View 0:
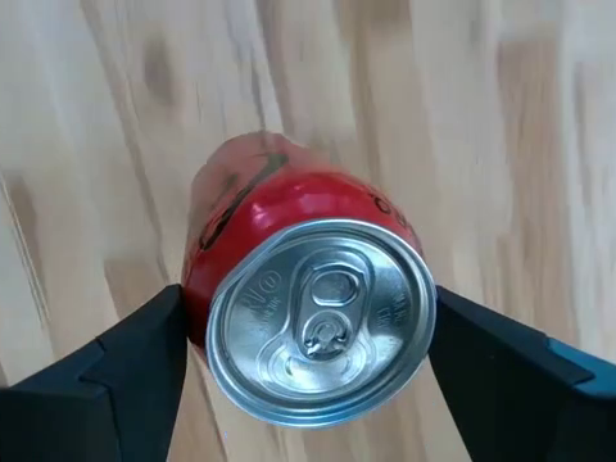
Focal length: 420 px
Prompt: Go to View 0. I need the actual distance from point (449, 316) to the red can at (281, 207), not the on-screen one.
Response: 0.042 m

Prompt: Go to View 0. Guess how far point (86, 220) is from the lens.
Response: 0.253 m

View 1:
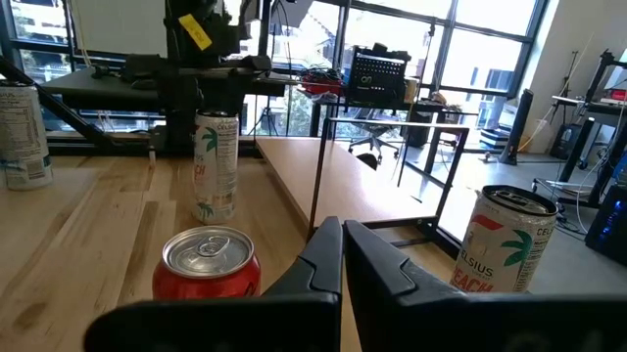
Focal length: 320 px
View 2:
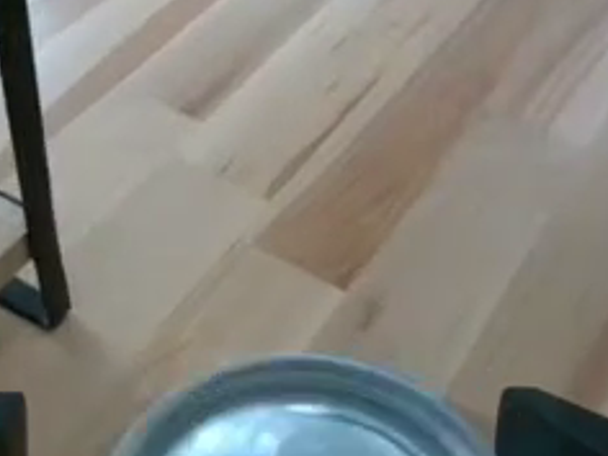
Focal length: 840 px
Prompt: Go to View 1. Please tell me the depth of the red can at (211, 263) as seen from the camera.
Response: 0.184 m

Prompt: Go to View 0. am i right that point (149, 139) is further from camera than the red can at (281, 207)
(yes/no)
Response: yes

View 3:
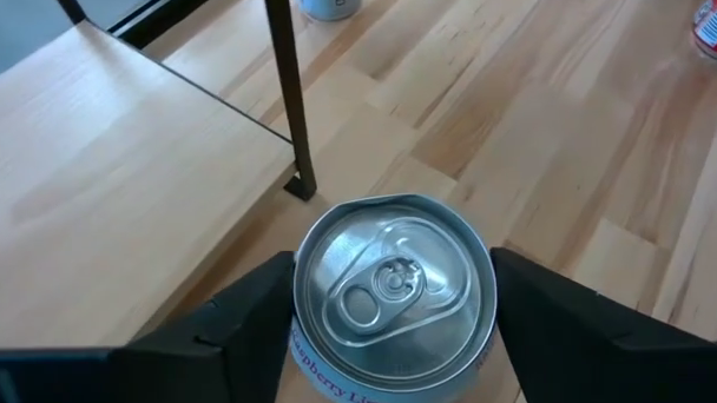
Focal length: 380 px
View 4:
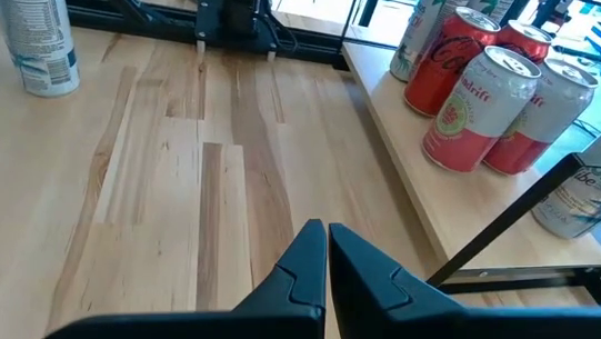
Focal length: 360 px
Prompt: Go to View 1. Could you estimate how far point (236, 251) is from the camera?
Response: 0.198 m

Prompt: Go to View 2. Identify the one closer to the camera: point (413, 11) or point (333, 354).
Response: point (333, 354)

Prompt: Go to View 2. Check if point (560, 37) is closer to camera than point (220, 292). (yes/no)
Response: no

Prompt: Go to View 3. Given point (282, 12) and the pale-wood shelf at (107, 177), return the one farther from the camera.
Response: the pale-wood shelf at (107, 177)

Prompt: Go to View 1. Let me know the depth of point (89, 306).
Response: 0.293 m

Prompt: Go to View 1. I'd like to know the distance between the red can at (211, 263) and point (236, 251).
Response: 0.018 m

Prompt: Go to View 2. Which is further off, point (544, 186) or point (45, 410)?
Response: point (544, 186)

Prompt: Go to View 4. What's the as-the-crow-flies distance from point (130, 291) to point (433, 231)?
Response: 0.261 m

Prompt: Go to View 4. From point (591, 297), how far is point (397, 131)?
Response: 0.272 m

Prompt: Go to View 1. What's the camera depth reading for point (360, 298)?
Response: 0.080 m

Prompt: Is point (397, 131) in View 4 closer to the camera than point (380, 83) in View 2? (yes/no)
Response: no

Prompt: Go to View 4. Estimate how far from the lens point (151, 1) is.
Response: 0.609 m

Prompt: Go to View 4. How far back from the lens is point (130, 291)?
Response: 0.268 m

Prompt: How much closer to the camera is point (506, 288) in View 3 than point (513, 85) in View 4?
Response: 0.228 m

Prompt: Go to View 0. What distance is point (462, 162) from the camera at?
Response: 0.263 m

